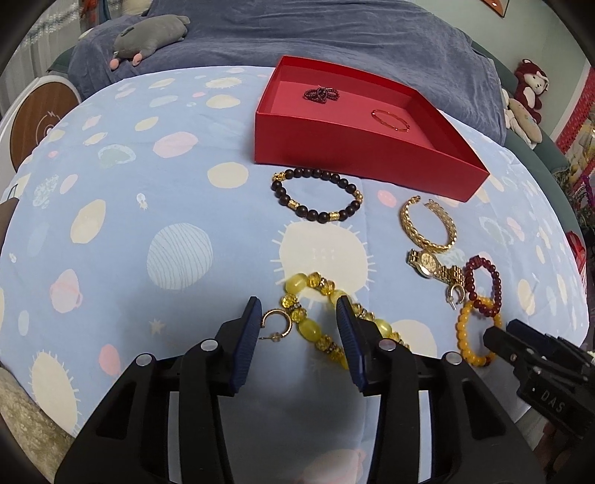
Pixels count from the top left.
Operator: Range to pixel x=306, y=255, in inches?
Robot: 6
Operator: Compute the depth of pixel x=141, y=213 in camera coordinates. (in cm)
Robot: 14
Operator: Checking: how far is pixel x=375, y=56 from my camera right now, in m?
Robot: 0.80
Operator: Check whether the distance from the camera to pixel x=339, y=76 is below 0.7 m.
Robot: yep
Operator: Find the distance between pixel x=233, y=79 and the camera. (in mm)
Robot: 307
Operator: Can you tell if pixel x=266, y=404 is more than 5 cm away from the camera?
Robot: yep
